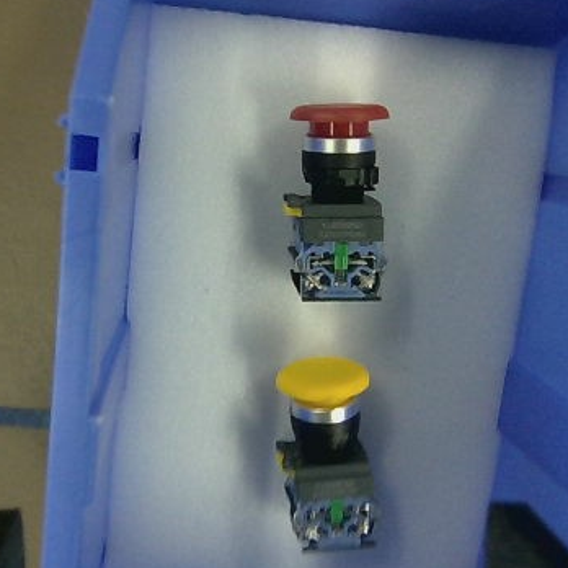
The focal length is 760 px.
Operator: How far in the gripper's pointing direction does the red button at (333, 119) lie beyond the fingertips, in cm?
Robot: 14.0 cm
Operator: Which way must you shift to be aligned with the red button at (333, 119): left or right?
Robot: right
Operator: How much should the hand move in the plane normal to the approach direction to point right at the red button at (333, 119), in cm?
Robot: right by 4.1 cm, up by 9.2 cm
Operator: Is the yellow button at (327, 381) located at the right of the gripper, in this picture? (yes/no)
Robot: yes
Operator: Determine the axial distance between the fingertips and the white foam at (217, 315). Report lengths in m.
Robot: 0.177 m
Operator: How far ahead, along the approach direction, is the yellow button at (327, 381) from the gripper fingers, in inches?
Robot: 6.1 in
